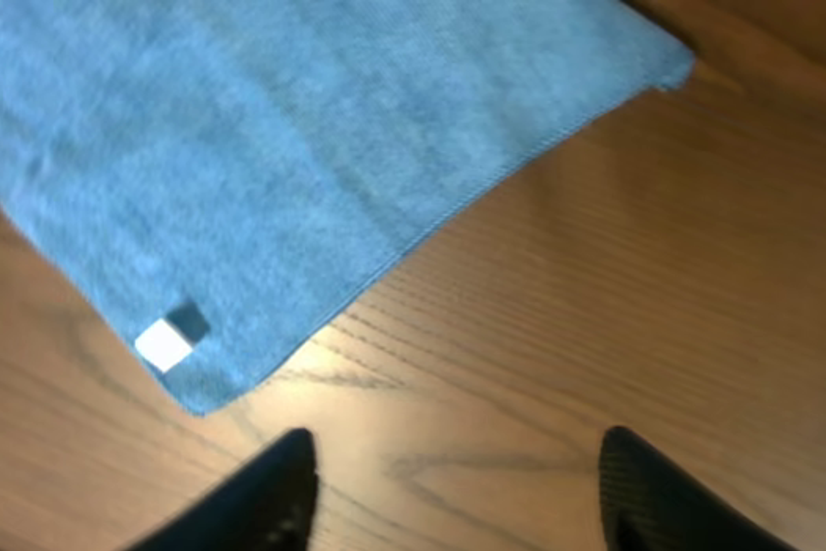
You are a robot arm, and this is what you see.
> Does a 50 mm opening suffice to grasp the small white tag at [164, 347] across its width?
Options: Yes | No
Yes
